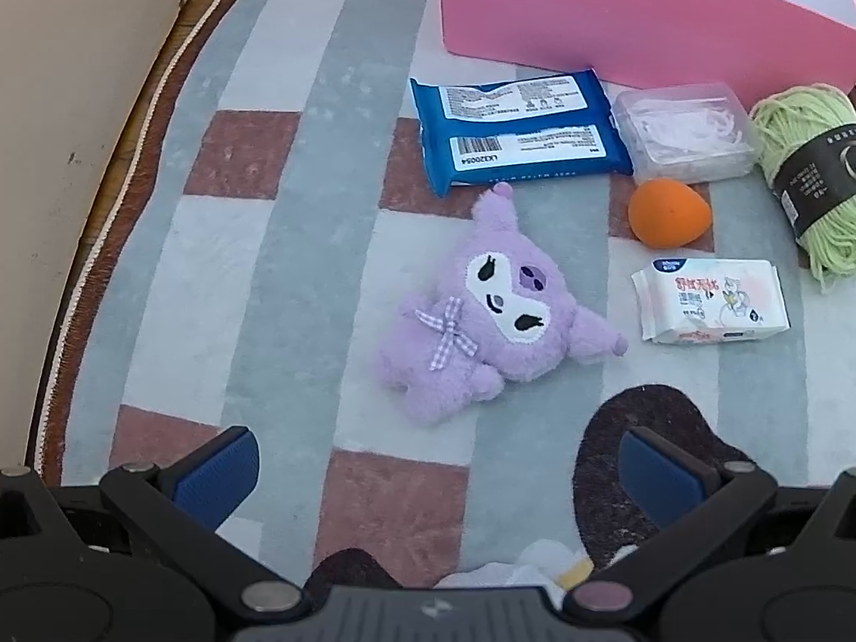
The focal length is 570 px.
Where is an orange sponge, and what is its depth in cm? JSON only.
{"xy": [669, 215], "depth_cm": 29.1}
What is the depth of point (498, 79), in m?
0.36
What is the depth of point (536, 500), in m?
0.27
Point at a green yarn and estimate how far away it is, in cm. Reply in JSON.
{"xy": [850, 238], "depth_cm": 25.6}
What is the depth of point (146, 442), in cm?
28.6
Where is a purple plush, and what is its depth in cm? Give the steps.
Location: (501, 317)
Endpoints: (400, 388), (558, 269)
Size in the image = √((558 − 400)² + (388 − 269)²) = 198 px
Physical size ≈ 9.8 cm
Distance = focal length × physical size / size in the image = 570 × 9.8 / 198 = 28.2 cm
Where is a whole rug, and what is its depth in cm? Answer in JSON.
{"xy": [270, 231], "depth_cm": 32.8}
